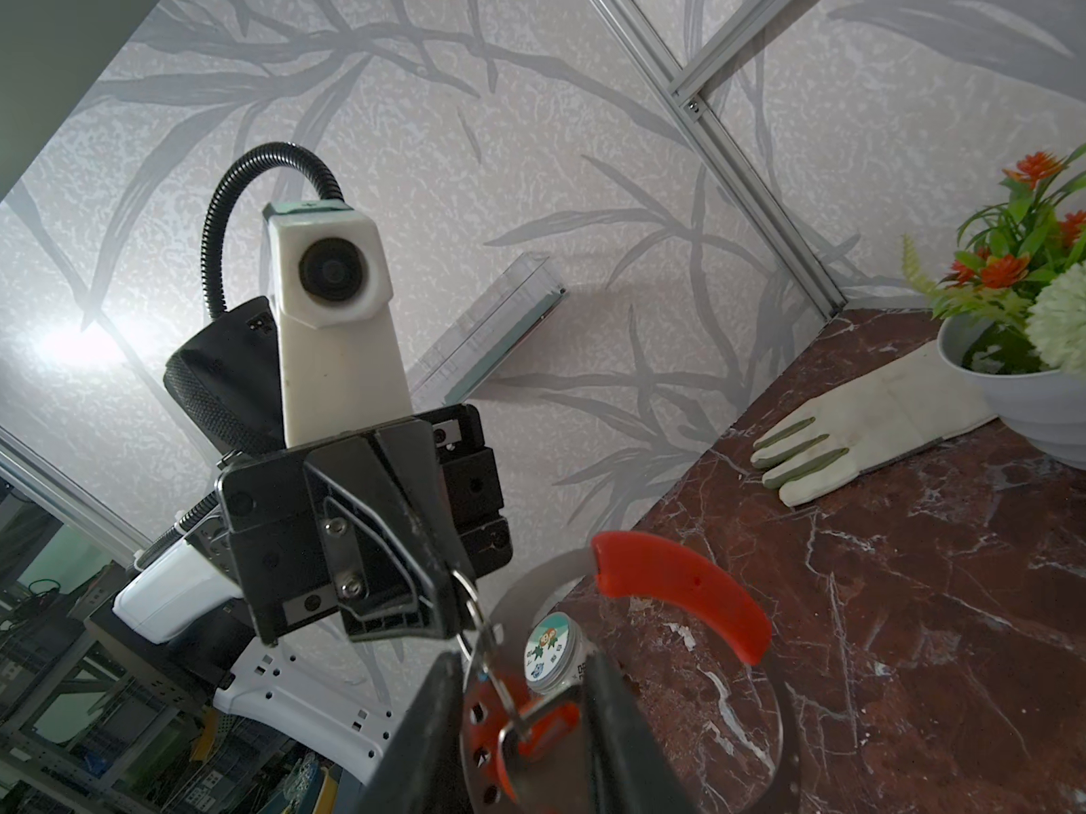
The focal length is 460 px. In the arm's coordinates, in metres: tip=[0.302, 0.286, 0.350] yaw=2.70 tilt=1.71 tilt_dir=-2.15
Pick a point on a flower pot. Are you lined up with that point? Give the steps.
Flower pot: pixel (1046, 414)
Where the gripper would land if lowered vertically: (547, 705)
Error right in the image ≈ 0.257 m
Error up in the image ≈ 0.215 m
Image right, in the arm's axes = (cos(yaw), sin(yaw)) = (cos(2.70), sin(2.70)) = (-0.904, 0.427)
Image up, in the arm's axes = (-sin(yaw), cos(yaw)) = (-0.427, -0.904)
Move = error right × image right + error up × image up = 0.257 × (-0.904, 0.427) + 0.215 × (-0.427, -0.904) = (-0.324, -0.085) m
Goal = tip + move = (0.302, 0.286) + (-0.324, -0.085) = (-0.022, 0.201) m
Distance to move = √((-0.324)² + (-0.085)²) = 0.335 m
Lined up (within 0.02 m)? 0.335 ≥ 0.02, so no
